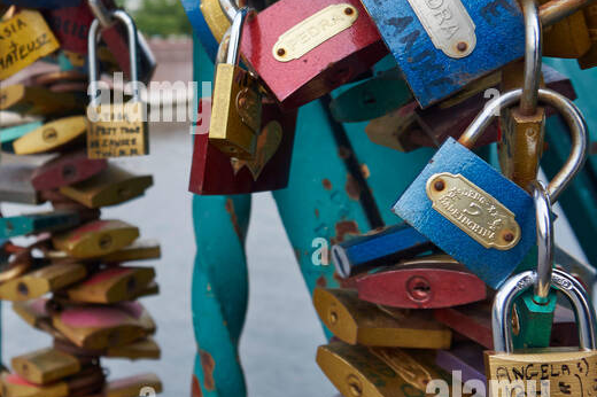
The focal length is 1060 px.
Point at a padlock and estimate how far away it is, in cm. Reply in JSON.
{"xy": [552, 386], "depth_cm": 35.7}
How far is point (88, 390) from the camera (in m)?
0.83
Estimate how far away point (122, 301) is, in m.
0.80
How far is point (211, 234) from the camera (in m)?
0.65
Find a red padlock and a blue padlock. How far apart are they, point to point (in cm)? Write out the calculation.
Red padlock: at (312, 41), depth ~ 39.3 cm
Blue padlock: at (439, 4), depth ~ 36.8 cm
Difference in the image plane ~ 4.1 cm
Depth difference = 39.3 - 36.8 = 2.5 cm
Distance = sqrt(difference in the image plane**2 + depth difference**2) = sqrt(4.1**2 + 2.5**2) = 4.8 cm
